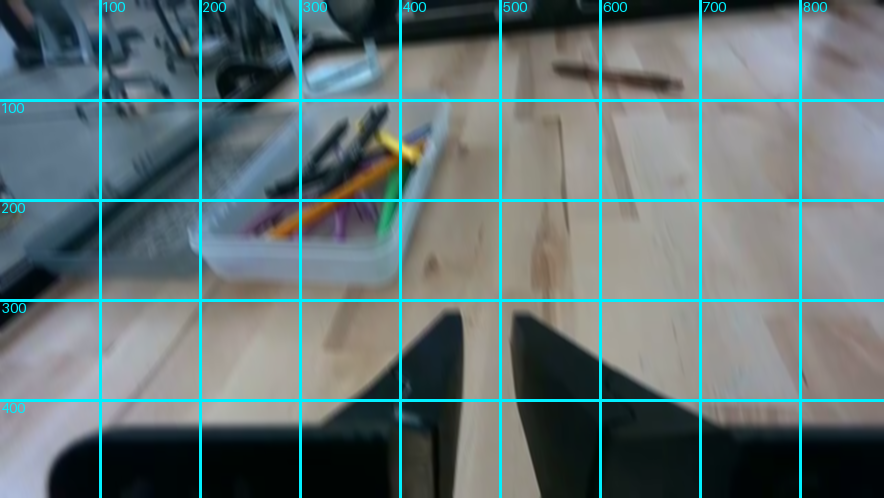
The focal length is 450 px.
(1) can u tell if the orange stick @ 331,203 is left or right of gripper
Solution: left
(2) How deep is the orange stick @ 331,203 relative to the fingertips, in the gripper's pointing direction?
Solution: 19.6 centimetres
